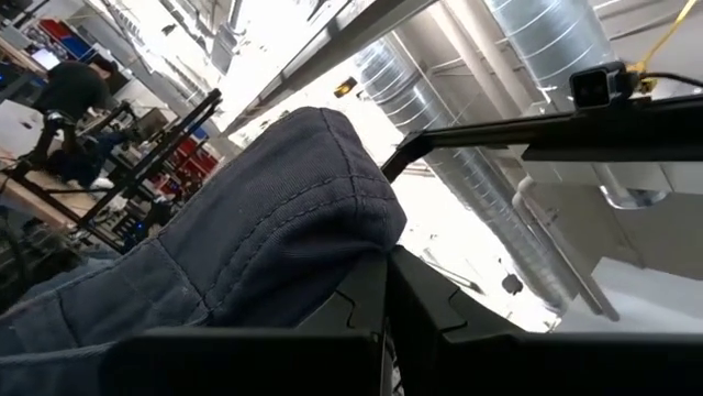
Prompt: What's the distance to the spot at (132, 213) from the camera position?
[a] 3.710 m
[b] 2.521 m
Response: [b] 2.521 m

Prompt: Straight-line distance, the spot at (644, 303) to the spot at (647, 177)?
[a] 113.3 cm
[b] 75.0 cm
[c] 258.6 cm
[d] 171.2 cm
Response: [d] 171.2 cm

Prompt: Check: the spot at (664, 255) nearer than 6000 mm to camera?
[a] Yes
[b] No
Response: [a] Yes

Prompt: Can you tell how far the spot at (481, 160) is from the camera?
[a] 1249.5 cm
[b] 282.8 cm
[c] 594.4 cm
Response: [b] 282.8 cm

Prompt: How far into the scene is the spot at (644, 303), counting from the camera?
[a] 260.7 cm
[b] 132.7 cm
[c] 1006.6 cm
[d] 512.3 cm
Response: [a] 260.7 cm

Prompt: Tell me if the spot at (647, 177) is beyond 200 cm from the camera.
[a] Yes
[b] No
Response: [b] No

